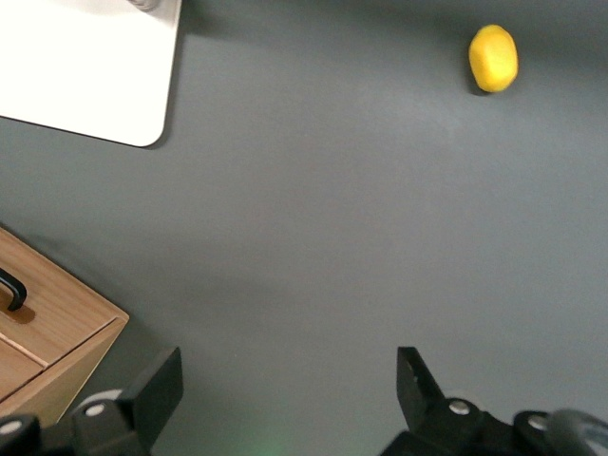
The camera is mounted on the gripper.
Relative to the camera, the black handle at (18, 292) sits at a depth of 44.2 cm.
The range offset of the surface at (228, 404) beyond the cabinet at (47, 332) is 15.9 cm.
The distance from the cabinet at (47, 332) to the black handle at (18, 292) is 6.0 cm.
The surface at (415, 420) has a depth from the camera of 11.0 cm.
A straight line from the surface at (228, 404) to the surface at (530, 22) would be 73.9 cm long.
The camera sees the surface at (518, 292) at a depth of 57.0 cm.
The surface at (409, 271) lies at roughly 56.6 cm from the camera.
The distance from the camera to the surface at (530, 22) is 49.7 cm.
